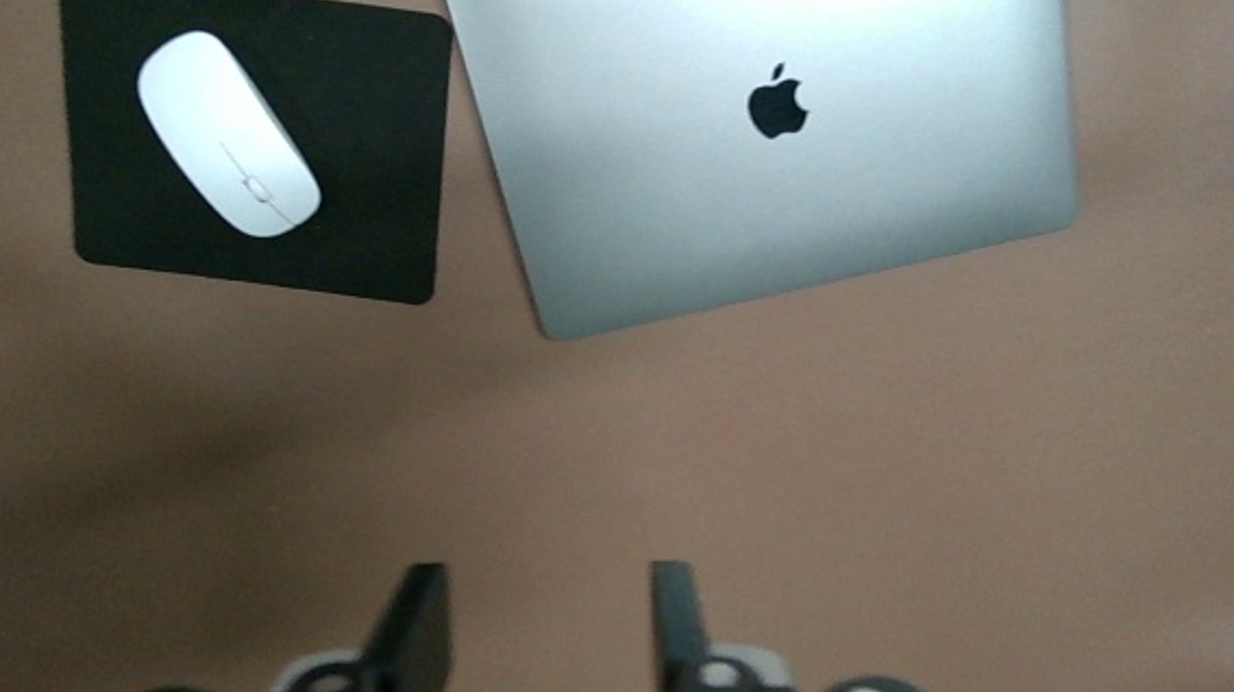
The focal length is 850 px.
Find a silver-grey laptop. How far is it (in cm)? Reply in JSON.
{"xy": [786, 83], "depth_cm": 43.9}
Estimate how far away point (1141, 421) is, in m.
0.51
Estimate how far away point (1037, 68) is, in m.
0.43
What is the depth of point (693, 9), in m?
0.43
